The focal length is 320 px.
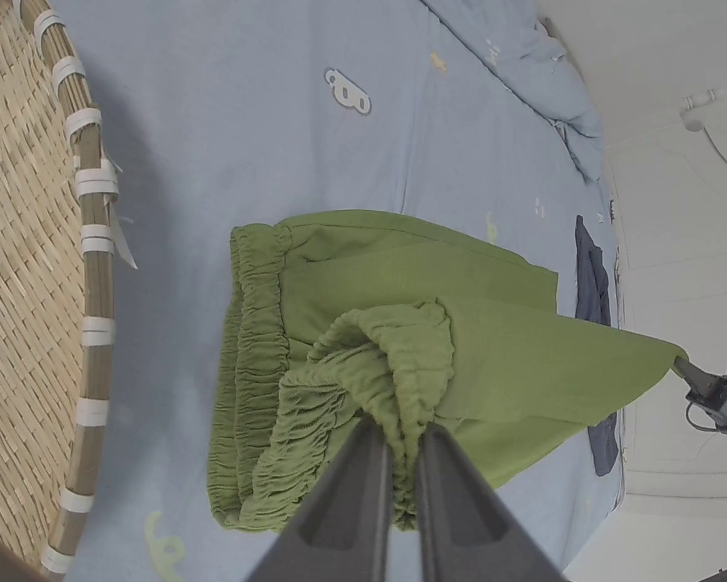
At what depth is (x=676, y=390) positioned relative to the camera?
690 mm

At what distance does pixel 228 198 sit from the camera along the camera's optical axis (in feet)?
0.617

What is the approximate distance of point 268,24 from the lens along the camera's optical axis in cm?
20.6

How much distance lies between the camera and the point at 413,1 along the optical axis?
1.122 ft

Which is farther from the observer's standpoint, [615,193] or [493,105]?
[615,193]

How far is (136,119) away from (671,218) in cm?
134.1

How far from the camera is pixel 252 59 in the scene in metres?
0.199

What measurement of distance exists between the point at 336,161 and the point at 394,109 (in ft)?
0.344

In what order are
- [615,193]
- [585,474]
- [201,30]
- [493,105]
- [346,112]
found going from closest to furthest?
[201,30]
[346,112]
[493,105]
[585,474]
[615,193]

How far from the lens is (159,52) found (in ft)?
0.517

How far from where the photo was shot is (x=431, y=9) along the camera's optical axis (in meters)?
0.367

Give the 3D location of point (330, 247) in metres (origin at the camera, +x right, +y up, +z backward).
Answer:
(-0.022, 0.029, -0.213)

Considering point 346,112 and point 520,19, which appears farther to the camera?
point 520,19

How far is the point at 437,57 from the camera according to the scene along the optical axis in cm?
35.5

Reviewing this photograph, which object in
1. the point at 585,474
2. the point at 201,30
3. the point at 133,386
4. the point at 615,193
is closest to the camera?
the point at 133,386

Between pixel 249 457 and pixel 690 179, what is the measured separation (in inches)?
54.76

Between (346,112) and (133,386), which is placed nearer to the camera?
(133,386)

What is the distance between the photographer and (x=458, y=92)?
1.232 feet

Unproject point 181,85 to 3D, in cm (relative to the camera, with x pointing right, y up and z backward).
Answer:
(-12.0, 12.6, -16.8)

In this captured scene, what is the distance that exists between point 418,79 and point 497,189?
183 millimetres

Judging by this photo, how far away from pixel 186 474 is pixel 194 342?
0.075 metres

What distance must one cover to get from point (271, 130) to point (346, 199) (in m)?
0.076

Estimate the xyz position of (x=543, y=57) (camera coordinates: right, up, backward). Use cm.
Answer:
(37.3, 48.9, -51.1)
